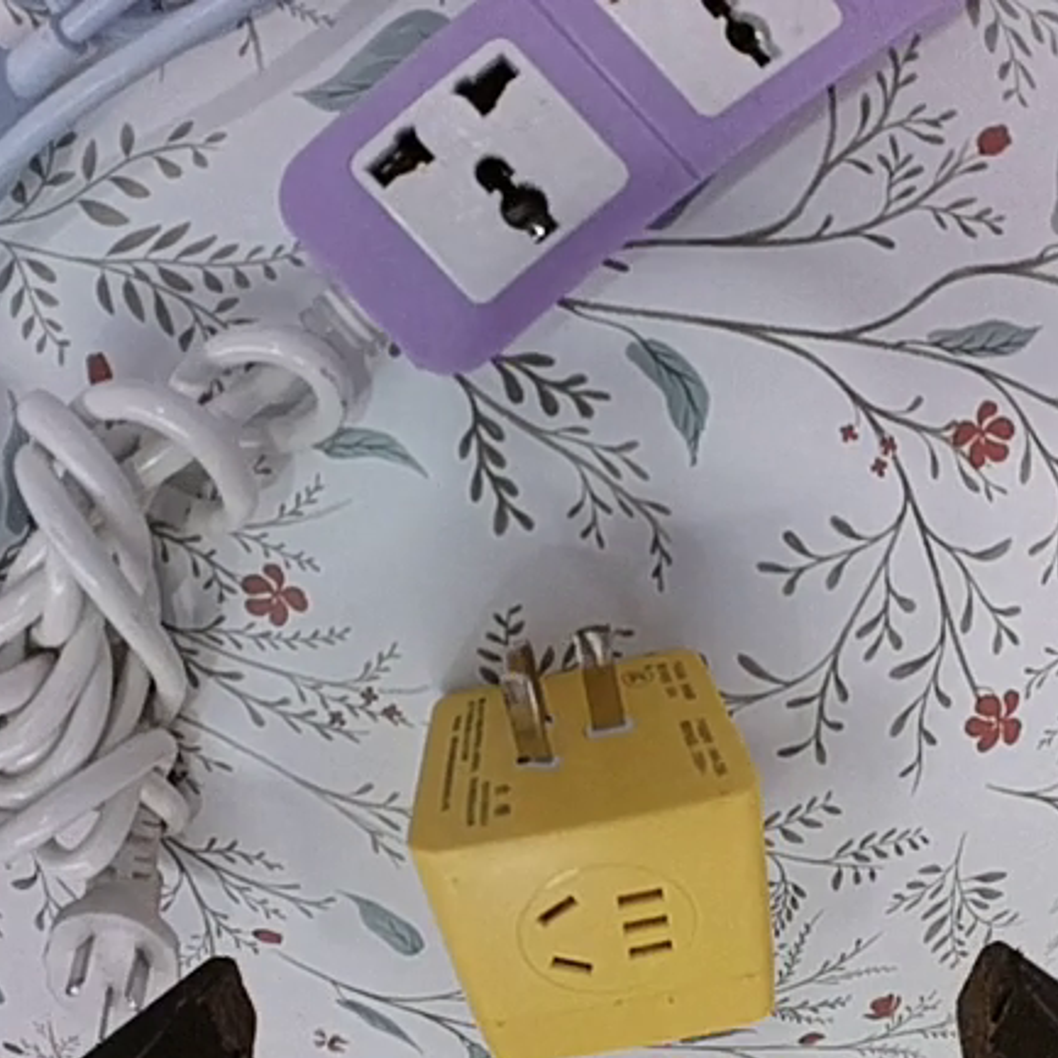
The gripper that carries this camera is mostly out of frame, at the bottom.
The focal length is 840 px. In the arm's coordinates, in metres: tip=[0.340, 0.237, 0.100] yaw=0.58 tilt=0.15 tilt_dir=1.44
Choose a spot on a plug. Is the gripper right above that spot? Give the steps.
Plug: at (585, 831)
Where the gripper would land: (581, 837)
Error right in the picture ≈ 0.001 m
Error up in the picture ≈ 0.002 m
Picture right, in the arm's axes = (cos(yaw), sin(yaw)) = (cos(0.58), sin(0.58)) = (0.836, 0.548)
Picture up, in the arm's axes = (-sin(yaw), cos(yaw)) = (-0.548, 0.836)
Move = error right × picture right + error up × picture up = 0.001 × (0.836, 0.548) + 0.002 × (-0.548, 0.836) = (0.000, 0.002) m
Goal = tip + move = (0.340, 0.237) + (0.000, 0.002) = (0.340, 0.239) m
Distance to move = √(0.000² + 0.002²) = 0.002 m
Lined up (within 0.02 m)? 0.002 < 0.02, so yes
